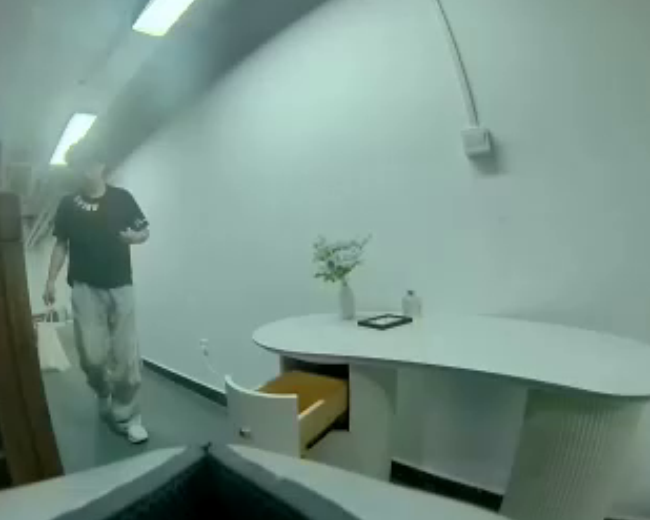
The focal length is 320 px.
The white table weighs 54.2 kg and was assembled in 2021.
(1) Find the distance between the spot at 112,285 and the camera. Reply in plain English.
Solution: About 1.51 metres from the camera.
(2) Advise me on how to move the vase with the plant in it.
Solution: Grip the vase gently around its body and keep it upright so it doesn't tip over.
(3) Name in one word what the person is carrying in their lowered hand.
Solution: Bag
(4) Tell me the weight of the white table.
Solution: The white table weighs 54.2 kg.
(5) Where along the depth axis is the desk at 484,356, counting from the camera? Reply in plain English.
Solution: About 0.73 metres.
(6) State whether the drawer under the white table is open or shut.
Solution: Open
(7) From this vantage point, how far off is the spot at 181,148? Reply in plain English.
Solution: The spot at 181,148 sits about 2.12 metres away.
